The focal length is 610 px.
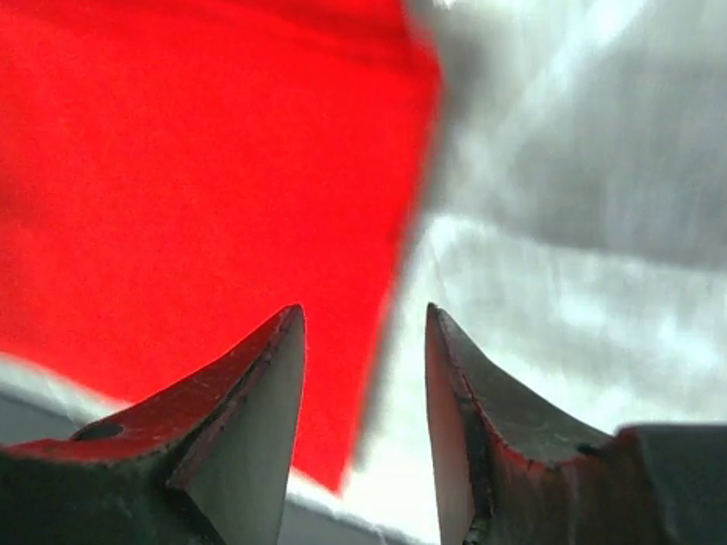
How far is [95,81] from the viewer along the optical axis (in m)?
0.182

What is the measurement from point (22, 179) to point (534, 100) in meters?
0.184

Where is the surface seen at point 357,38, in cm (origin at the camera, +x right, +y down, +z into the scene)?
(-0.1, -5.6, 14.5)

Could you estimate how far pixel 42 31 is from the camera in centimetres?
17.6

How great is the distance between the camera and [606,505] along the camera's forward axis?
0.038m

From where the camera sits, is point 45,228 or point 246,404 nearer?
point 246,404

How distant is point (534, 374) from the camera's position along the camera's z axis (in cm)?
20.0

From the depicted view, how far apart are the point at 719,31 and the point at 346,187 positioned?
0.324 ft

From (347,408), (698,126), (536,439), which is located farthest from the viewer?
(347,408)

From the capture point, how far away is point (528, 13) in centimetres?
12.9

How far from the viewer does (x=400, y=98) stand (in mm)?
152

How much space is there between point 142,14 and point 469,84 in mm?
89

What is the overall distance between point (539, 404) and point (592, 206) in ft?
0.267

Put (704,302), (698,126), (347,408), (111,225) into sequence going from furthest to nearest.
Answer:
(347,408)
(111,225)
(704,302)
(698,126)

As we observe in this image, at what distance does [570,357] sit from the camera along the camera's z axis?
189 mm

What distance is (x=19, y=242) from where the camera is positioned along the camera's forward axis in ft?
0.821

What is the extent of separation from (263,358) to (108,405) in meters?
0.250

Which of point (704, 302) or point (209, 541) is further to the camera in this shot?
point (704, 302)

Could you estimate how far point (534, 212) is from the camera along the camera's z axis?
0.527 ft

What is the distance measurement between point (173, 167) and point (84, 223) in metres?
0.057

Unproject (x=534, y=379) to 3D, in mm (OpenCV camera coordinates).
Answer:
(57, 35, 202)

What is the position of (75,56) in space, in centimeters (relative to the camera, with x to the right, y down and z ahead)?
(-8.4, -6.3, 17.8)

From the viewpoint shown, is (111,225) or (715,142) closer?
(715,142)
